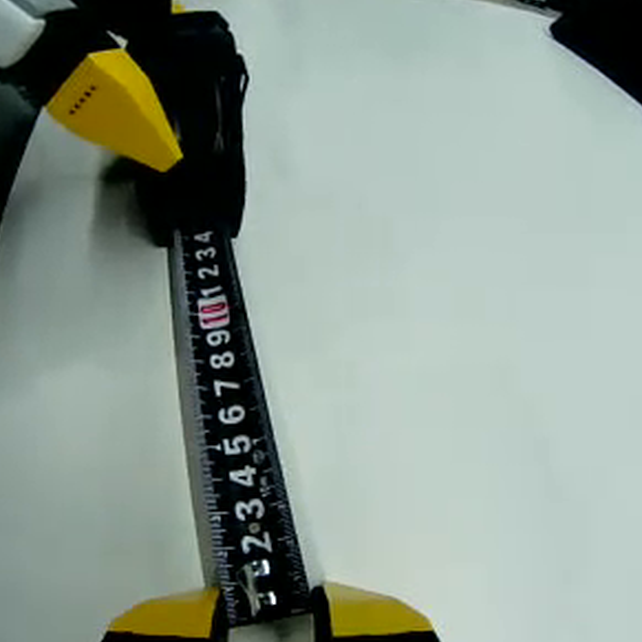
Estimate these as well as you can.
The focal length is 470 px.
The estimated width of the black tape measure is 2.5 centimeters.
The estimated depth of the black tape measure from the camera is 13.1 centimeters.
